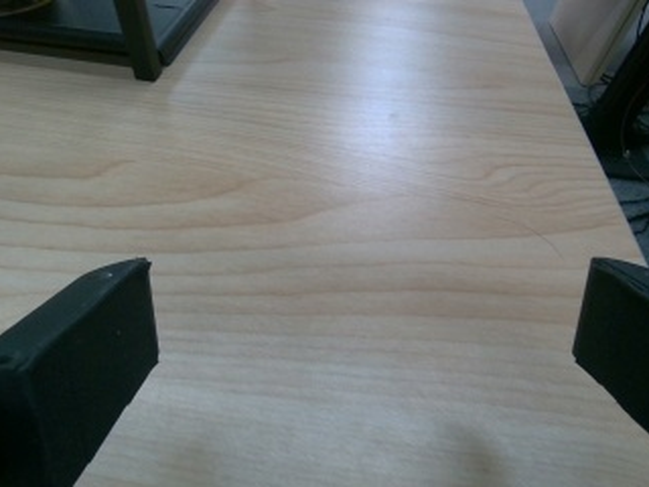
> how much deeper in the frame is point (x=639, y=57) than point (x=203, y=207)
Close to 94.2 cm.
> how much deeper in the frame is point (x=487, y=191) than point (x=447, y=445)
Close to 6.4 cm.
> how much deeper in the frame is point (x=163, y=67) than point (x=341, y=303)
Close to 8.2 cm.
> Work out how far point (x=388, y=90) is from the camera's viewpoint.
I'd say 22.1 cm.
